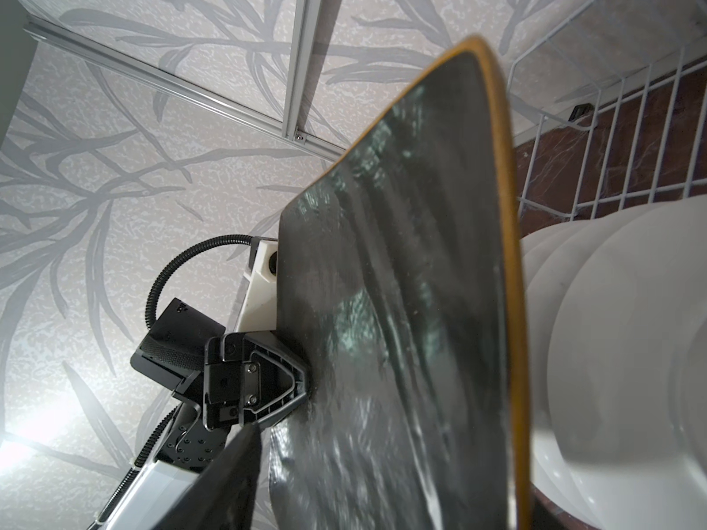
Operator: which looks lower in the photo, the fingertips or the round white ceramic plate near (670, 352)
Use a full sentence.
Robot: In the photo, the fingertips appear lower than the round white ceramic plate near (670, 352).
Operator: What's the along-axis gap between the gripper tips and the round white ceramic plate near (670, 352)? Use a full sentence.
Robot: Depth-wise, along the approach, the round white ceramic plate near (670, 352) lies in front of the fingers by 4 cm.
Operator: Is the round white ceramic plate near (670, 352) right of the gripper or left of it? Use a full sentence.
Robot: With respect to the fingers, the round white ceramic plate near (670, 352) is located on the right.
